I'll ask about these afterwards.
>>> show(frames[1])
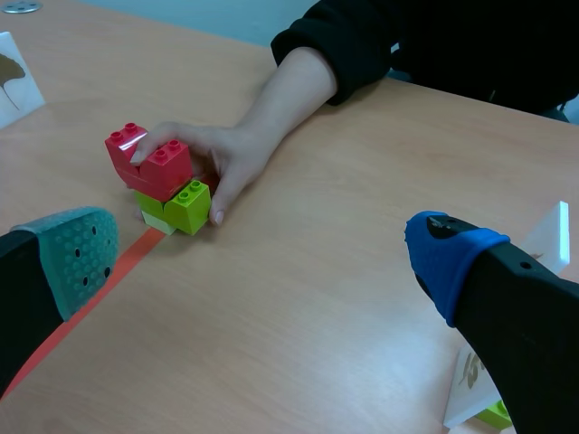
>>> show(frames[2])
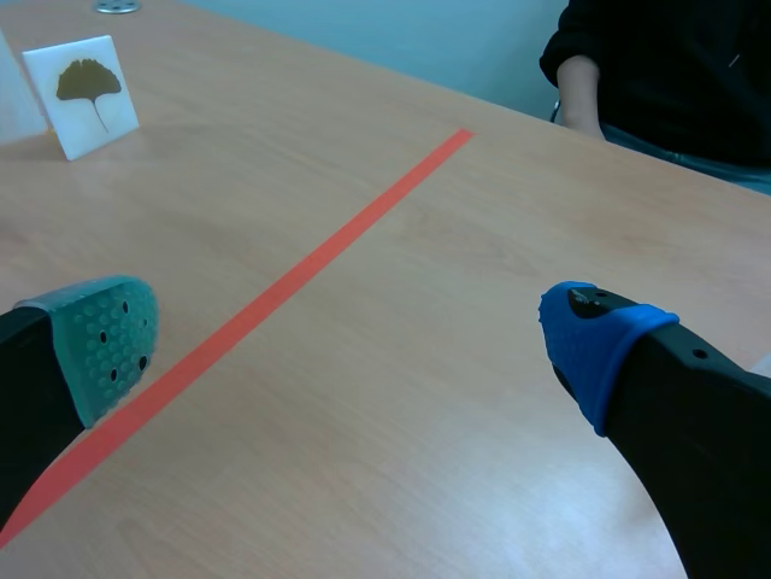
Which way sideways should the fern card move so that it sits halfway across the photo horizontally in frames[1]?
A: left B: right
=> B
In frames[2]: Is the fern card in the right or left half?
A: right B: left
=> B
